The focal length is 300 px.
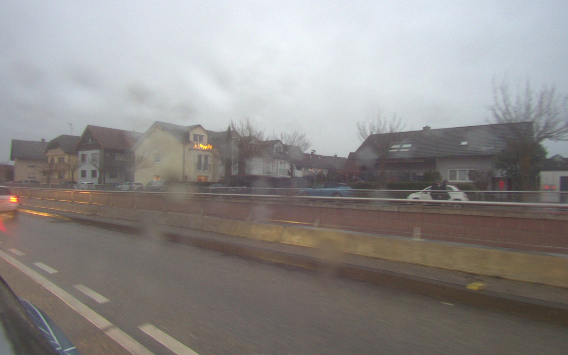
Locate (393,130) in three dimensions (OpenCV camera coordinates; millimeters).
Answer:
(5965, -2382, 15523)

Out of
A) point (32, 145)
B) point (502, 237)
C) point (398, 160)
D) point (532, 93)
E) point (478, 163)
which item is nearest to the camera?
point (502, 237)

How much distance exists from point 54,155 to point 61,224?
5761cm

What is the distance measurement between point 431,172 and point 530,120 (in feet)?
60.1

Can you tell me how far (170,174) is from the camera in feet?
128

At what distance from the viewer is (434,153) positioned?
30.9 metres

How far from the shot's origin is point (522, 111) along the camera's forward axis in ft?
42.8

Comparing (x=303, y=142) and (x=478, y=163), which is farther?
(x=478, y=163)

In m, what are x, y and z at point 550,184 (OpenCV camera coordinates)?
(19.48, 0.58, 21.23)

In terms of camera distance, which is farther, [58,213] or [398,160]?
[398,160]

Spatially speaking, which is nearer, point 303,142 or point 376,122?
point 376,122

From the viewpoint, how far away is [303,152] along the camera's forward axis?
19.1 meters

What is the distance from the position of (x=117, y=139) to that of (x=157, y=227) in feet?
159

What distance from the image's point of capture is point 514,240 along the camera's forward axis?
10.6 meters

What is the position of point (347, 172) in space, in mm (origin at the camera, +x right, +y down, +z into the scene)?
(7771, -455, 33933)

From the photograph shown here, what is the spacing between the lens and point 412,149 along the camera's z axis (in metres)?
33.1

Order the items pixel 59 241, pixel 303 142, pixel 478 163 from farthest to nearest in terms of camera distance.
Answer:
pixel 478 163 > pixel 303 142 > pixel 59 241

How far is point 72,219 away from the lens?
12.2 m

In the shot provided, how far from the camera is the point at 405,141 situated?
15.2 metres

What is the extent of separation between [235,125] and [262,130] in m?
3.93

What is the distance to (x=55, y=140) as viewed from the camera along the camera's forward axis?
188 ft

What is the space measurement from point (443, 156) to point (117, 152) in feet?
157

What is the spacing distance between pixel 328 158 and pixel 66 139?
58.8m
